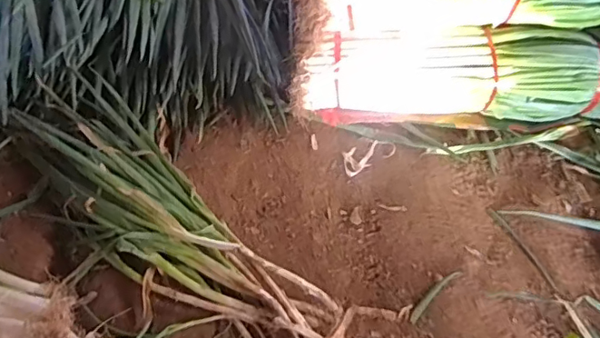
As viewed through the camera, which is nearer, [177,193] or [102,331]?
[102,331]

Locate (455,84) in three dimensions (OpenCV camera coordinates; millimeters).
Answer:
(361, -199, 1259)

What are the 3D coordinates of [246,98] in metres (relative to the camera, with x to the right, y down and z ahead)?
(-0.136, -0.176, 1.277)

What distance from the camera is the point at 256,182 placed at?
1181 millimetres

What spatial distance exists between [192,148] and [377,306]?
54.2 cm

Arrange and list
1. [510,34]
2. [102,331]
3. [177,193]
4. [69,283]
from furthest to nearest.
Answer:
[510,34] → [177,193] → [69,283] → [102,331]

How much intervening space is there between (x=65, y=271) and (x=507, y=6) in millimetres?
1084

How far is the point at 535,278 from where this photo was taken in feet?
3.683

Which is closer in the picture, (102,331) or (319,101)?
(102,331)

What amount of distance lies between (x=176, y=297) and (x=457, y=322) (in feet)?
1.773

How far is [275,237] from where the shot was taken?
3.629 ft

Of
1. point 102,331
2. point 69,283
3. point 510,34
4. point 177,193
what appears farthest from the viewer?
point 510,34

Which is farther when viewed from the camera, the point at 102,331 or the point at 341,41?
the point at 341,41

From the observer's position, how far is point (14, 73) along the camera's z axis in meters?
1.103

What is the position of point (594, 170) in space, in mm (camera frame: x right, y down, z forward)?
(670, 2, 1269)

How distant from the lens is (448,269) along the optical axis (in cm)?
109.3

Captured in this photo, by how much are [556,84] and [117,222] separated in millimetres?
995

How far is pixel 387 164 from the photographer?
1228mm

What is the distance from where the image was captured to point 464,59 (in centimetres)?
122.5

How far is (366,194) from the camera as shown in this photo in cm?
118.7

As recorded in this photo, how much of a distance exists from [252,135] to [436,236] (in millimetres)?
472

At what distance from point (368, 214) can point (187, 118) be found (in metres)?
0.482

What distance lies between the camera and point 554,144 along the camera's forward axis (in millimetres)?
1310
